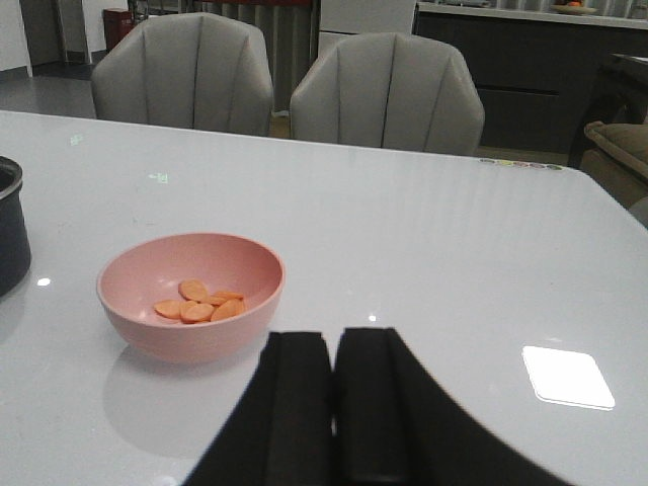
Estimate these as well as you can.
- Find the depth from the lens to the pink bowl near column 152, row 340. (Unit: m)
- 0.321 metres
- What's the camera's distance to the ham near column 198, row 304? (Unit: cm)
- 41.3 centimetres
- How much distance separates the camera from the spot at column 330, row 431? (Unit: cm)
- 8.7 centimetres
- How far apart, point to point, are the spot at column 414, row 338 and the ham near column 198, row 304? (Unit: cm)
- 18.0 centimetres
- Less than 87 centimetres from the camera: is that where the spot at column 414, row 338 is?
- Yes
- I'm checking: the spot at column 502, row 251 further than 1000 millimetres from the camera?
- No
